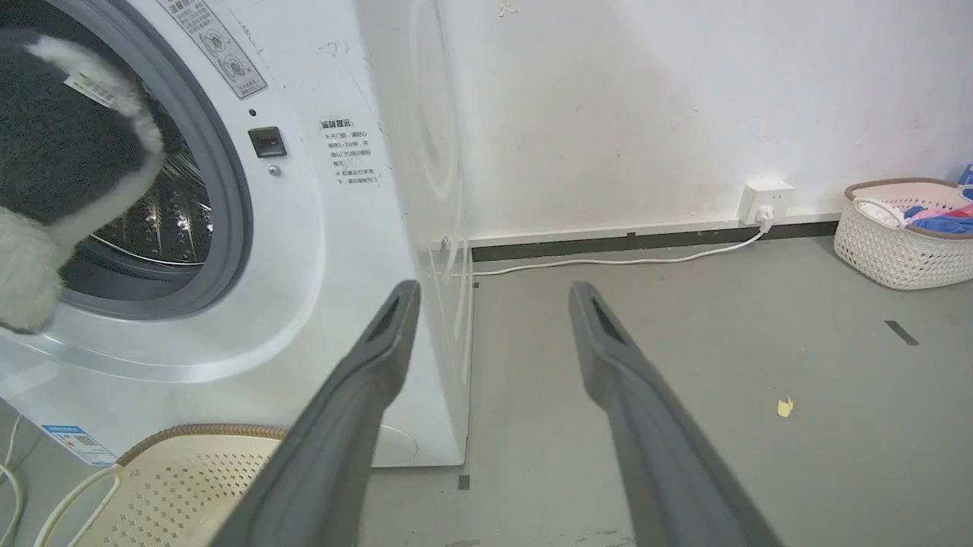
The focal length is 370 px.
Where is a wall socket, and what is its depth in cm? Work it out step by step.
Position in the image: (768, 192)
Edges: (740, 202), (790, 202)
Size in the image = 790 - 740 = 50 px
Real size ≈ 10.8 cm
Depth = focal length × real size / size in the image = 370 × 10.8 / 50 = 79.9 cm
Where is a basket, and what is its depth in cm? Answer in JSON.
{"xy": [184, 475], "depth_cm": 47.9}
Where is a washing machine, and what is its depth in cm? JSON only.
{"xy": [302, 210], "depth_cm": 30.6}
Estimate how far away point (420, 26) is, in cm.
41.7
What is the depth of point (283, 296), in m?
0.361
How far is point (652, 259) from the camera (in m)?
0.877
